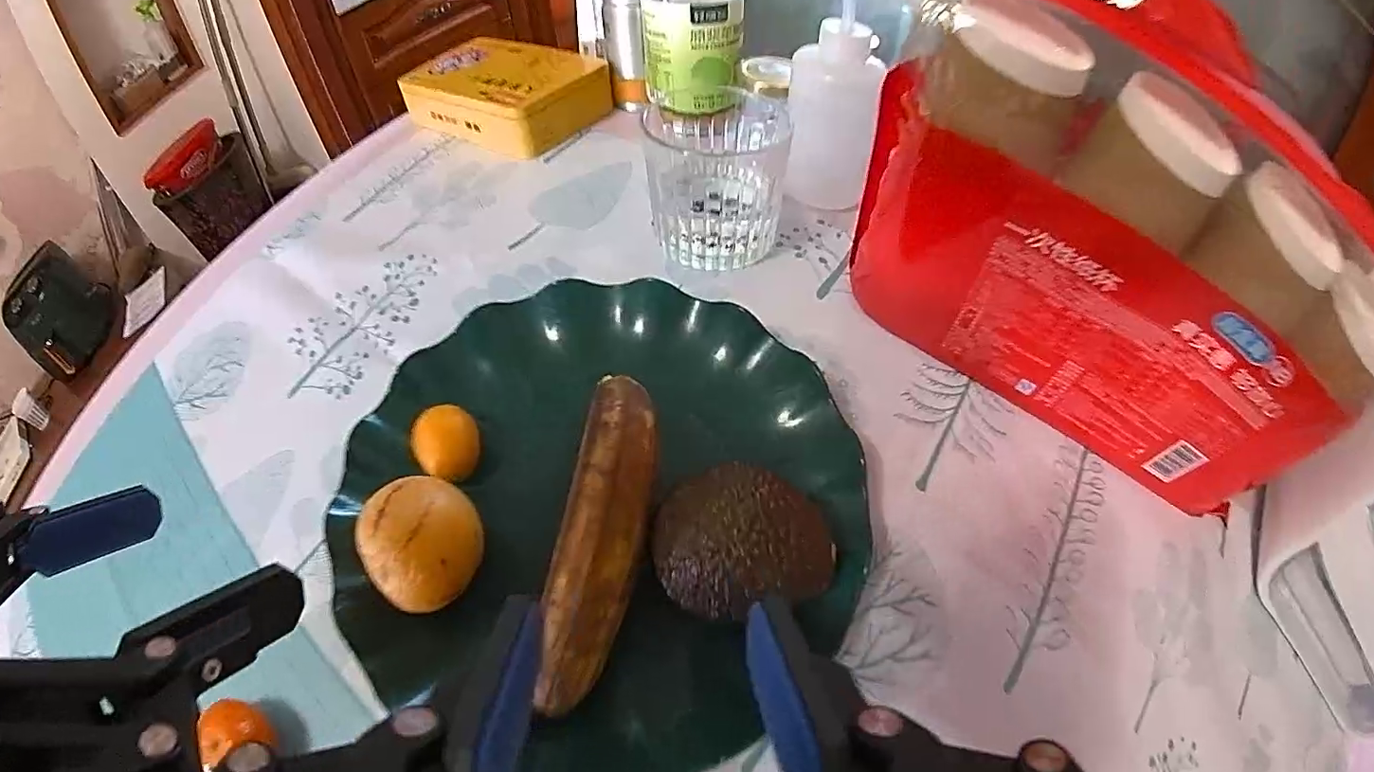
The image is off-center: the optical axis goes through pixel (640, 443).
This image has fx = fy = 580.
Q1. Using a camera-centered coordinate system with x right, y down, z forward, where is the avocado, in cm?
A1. 3.3, 2.8, 19.4

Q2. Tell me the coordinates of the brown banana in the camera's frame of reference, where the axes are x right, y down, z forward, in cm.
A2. -1.7, 2.7, 20.1

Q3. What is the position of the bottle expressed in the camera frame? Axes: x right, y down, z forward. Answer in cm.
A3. 3.2, -29.3, 30.6

